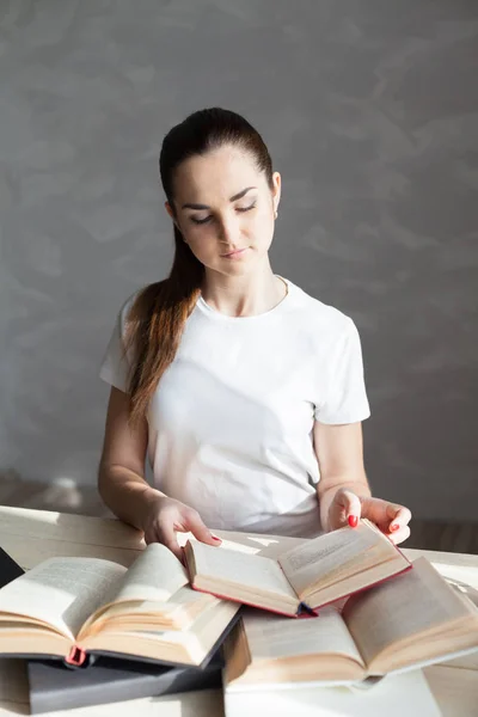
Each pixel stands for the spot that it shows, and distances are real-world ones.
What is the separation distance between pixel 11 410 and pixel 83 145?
3.82 ft

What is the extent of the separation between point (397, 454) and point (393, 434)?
0.08m

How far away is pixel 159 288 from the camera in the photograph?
5.14 feet

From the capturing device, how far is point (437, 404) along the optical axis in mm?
3164

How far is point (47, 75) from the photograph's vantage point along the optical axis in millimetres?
3355

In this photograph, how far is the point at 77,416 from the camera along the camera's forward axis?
3562 mm

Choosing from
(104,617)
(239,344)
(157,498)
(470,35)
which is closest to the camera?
(104,617)

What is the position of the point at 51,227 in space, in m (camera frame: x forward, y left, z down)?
(3.46, 0.76, -0.53)

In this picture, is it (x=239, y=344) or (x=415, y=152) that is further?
(x=415, y=152)

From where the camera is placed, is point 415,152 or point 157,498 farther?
point 415,152

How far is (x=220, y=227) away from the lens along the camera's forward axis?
4.49ft

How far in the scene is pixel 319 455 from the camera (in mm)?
1504

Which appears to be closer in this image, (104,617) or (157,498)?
(104,617)

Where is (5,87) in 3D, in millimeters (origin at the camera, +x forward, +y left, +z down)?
(3424, 940, -1089)

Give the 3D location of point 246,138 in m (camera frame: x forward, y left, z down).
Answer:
(1.41, -0.01, -0.36)

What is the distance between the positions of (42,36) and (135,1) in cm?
42

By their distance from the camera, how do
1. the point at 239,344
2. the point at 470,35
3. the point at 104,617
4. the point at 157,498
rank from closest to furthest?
1. the point at 104,617
2. the point at 157,498
3. the point at 239,344
4. the point at 470,35

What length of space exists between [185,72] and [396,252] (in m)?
1.04

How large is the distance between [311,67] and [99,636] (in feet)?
8.58

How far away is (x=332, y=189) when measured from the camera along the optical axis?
122 inches

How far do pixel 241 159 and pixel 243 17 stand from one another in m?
1.94

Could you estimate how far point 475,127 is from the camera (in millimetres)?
2953

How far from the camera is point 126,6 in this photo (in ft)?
10.6
